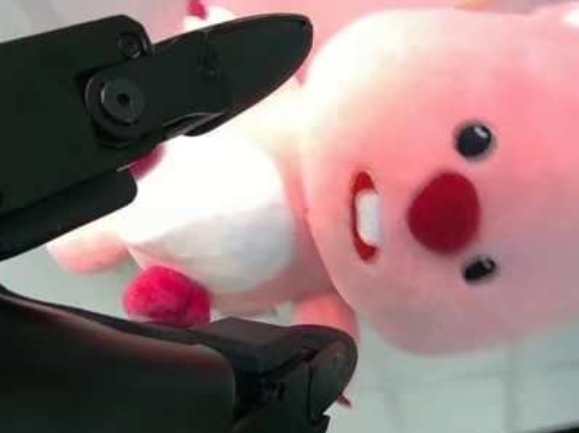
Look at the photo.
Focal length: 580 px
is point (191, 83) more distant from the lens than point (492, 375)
no
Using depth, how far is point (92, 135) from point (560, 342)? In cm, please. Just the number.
37
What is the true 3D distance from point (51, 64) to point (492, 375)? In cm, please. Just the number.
40
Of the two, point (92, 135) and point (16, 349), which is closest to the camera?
point (16, 349)
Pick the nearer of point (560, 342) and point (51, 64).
point (51, 64)
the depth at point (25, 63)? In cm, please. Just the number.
8
